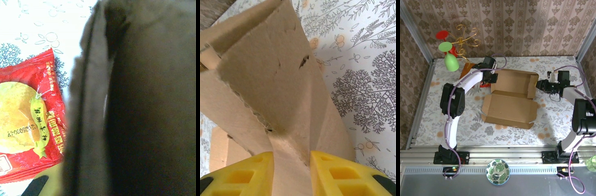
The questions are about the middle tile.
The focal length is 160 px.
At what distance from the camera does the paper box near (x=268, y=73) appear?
Around 7.6 centimetres.

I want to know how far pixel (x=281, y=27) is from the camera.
Maybe 8.5 centimetres.

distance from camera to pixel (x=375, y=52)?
Roughly 17.3 centimetres.

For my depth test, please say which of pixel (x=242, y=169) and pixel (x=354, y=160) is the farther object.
Pixel (x=354, y=160) is the more distant one.

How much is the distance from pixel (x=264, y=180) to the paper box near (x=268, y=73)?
4.7 centimetres

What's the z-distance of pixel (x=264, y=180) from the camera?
Pixel (x=264, y=180) sits about 6.5 centimetres away.

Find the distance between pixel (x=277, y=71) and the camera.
Roughly 8.2 centimetres from the viewpoint.

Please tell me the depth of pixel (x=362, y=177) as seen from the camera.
About 6.3 centimetres from the camera.

